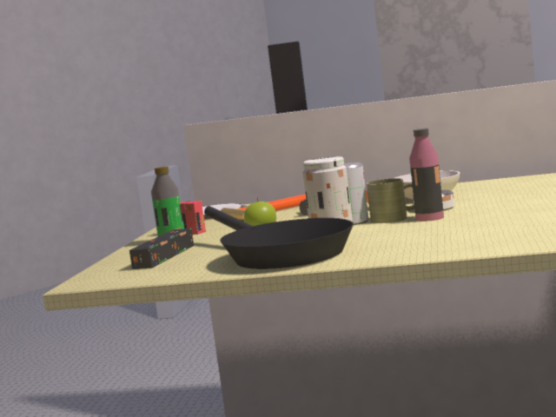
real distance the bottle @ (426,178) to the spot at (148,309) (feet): 9.2
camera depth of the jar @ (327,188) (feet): 5.5
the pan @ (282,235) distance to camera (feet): 5.4
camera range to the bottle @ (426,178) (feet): 5.5
